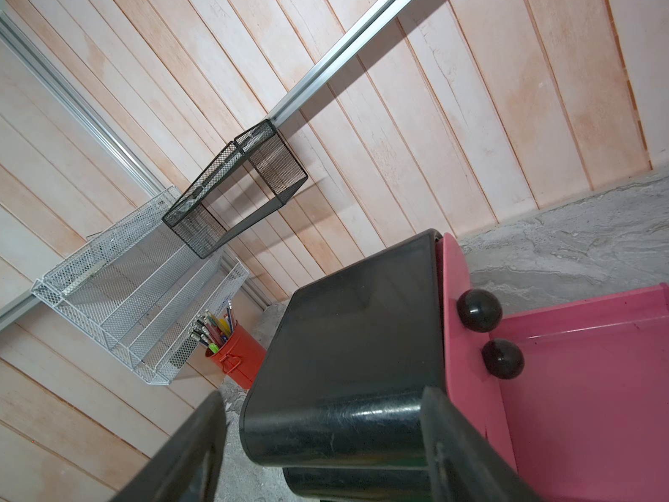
Looking down the gripper's axis, the fingertips are behind the smaller knob seen at (479, 310) by 0.107 metres.
The lateral correction needed for the smaller knob seen at (479, 310) is to the right.
